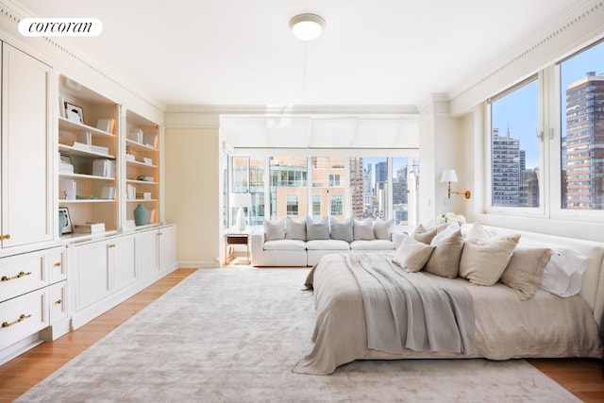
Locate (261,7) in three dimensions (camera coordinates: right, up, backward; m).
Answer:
(-0.33, 1.61, -2.45)

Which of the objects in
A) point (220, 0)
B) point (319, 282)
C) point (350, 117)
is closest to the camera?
point (220, 0)

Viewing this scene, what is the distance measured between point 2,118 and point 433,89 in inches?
188

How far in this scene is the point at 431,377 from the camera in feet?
6.46

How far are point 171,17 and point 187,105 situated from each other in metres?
2.60

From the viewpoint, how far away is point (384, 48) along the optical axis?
3.13 metres

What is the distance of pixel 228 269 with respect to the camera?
197 inches

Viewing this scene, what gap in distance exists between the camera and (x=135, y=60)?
3389mm

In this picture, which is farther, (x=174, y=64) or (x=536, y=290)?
(x=174, y=64)

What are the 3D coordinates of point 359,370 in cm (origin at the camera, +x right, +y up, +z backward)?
(40, -117, -205)

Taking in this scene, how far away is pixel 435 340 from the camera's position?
81.4 inches

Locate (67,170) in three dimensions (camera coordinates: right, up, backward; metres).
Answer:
(-2.46, 0.33, -3.09)

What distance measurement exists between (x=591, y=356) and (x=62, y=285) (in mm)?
4241

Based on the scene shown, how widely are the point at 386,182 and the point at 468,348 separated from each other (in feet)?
15.3

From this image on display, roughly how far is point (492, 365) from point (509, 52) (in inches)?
124

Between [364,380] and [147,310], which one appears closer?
[364,380]

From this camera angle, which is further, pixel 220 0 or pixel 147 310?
pixel 147 310

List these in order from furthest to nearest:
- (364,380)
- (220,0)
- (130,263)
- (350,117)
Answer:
(350,117) > (130,263) > (220,0) > (364,380)

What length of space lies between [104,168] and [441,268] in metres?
3.88

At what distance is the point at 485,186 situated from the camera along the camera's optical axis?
4.11m

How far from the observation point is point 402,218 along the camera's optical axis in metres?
6.45

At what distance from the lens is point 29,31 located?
2443 mm

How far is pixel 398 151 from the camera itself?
6.36 m
